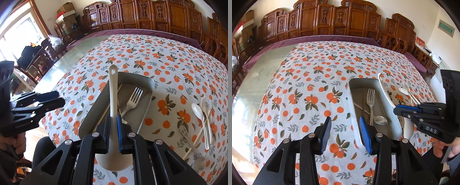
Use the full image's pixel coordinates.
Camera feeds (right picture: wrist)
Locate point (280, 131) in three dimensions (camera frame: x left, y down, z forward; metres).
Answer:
(0.195, 0.104, 0.193)

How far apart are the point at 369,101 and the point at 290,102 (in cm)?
26.4

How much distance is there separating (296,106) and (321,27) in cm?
120.9

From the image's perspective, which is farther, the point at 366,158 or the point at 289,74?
the point at 289,74

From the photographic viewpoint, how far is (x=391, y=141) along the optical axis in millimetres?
72

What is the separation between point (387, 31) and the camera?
98.4cm

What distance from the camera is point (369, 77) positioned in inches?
14.50

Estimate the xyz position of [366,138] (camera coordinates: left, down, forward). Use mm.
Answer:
(-22, 45, 85)

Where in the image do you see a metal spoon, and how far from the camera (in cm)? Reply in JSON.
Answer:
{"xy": [380, 120], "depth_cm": 23.4}

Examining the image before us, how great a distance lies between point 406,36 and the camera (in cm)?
98.8

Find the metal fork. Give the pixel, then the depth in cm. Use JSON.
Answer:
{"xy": [371, 98], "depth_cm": 28.3}

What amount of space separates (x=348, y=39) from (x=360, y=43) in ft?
0.54

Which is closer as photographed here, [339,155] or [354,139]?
[339,155]

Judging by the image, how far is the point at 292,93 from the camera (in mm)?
274

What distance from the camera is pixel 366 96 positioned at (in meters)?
0.30

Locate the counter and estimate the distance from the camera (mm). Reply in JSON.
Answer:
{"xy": [311, 79], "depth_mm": 319}

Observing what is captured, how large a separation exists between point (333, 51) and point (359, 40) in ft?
2.23

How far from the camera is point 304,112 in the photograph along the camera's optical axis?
243 millimetres

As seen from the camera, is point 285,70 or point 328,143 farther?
point 285,70

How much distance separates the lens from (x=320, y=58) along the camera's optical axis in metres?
0.41

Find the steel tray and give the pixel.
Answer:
(391,108)
